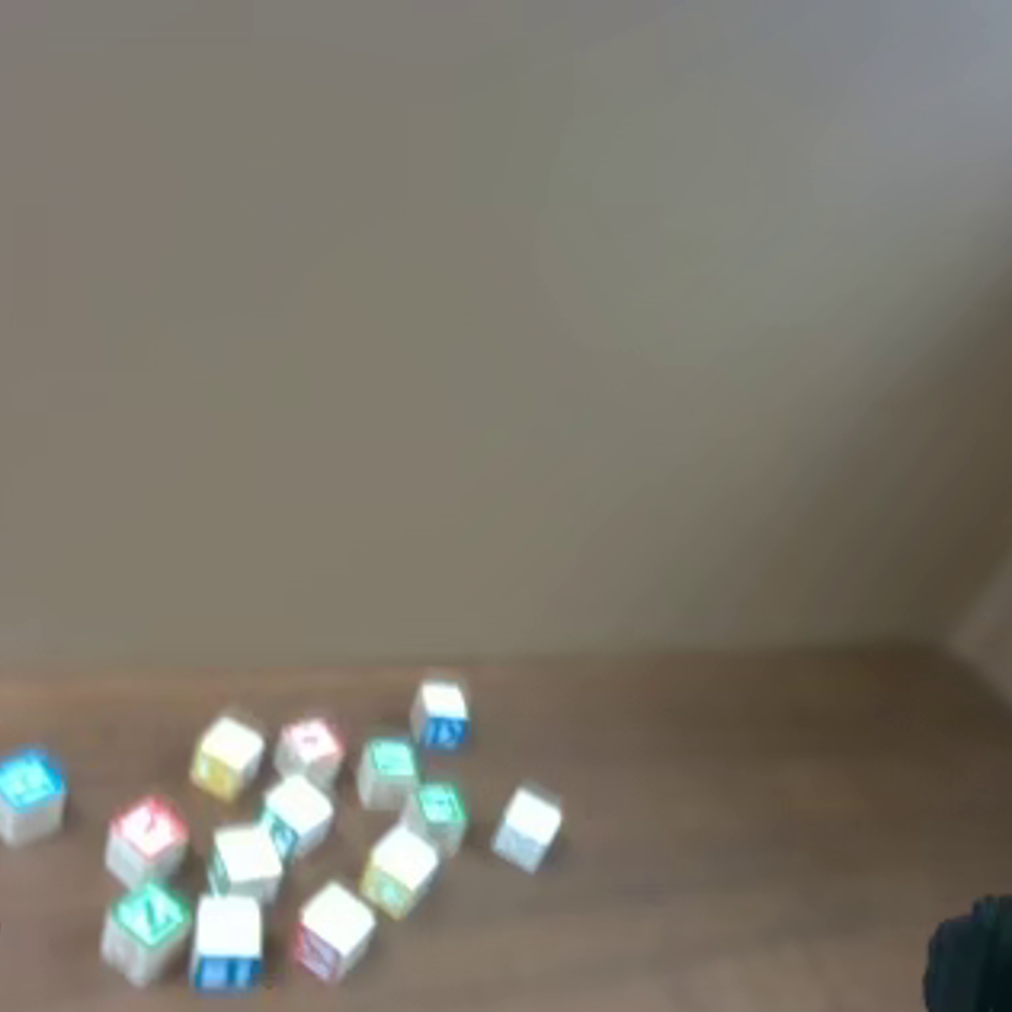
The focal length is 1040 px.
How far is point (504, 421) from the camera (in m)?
0.686
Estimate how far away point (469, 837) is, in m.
0.646
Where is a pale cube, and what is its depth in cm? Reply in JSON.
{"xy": [27, 783], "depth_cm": 53.9}
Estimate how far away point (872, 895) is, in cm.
72.3
